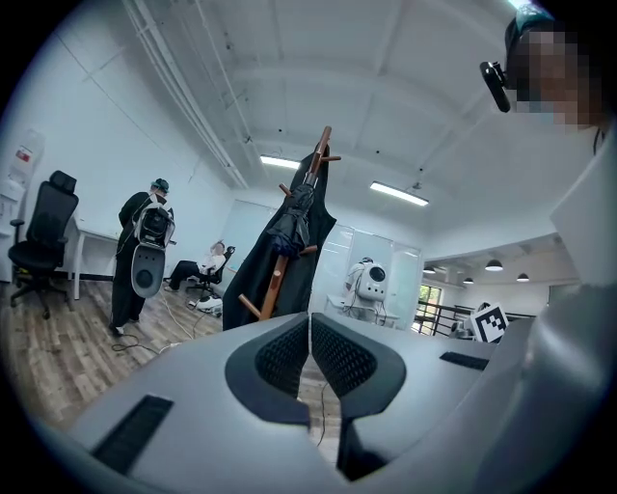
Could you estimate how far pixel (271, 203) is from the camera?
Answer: 374 cm
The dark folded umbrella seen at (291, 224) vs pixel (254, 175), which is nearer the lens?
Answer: the dark folded umbrella seen at (291, 224)
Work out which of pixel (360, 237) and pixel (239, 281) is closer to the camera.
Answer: pixel (239, 281)
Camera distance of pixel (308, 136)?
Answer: 287 cm
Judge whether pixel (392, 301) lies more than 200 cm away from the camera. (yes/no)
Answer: yes
